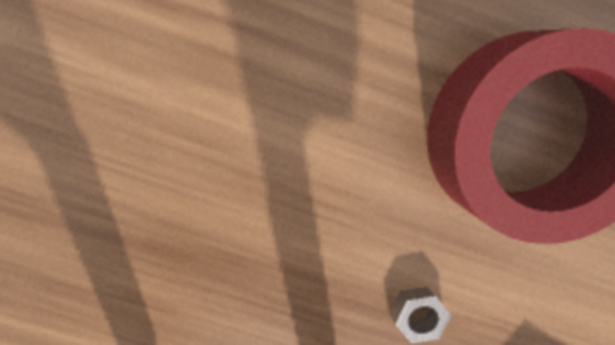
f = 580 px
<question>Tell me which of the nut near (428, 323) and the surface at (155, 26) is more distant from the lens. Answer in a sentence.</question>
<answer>I'd go with the nut near (428, 323).</answer>
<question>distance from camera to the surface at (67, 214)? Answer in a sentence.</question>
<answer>It's 14.5 centimeters away.</answer>
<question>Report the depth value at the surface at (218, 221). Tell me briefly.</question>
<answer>15.1 centimeters or so.</answer>
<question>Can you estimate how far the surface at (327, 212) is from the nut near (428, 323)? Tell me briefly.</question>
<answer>About 4.2 centimeters, straight-line.</answer>
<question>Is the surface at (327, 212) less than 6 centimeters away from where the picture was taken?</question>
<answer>No.</answer>
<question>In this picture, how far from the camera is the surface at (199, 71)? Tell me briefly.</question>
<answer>Approximately 14.3 centimeters.</answer>
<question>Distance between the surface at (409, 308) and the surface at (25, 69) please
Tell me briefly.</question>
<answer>Somewhere around 11.6 centimeters.</answer>
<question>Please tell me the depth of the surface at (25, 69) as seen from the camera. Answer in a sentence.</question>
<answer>It's 13.7 centimeters away.</answer>
